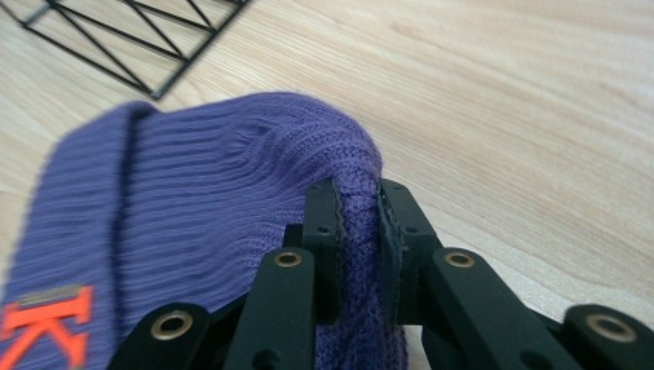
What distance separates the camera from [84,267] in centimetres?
16.0

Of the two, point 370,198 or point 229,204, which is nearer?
point 370,198

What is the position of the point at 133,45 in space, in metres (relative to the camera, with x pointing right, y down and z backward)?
(-0.146, -0.105, -0.251)

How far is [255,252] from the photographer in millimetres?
141

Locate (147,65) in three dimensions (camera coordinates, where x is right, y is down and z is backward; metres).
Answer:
(-0.128, -0.085, -0.238)

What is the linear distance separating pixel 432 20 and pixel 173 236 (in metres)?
0.194

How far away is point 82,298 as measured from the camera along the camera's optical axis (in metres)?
0.150

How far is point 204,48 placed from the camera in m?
0.233

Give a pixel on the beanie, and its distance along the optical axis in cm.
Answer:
(233, 176), 17.2 cm

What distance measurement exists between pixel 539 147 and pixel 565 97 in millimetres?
33

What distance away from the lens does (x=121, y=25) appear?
26.6 cm

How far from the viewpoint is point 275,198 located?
0.160 m

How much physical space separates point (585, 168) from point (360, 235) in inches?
4.84

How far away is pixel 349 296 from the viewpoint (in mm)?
89

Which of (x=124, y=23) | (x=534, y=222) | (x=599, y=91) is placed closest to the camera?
(x=534, y=222)

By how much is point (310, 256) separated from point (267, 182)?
0.097 metres

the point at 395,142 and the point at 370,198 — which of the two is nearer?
the point at 370,198

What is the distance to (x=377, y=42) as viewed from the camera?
0.206m
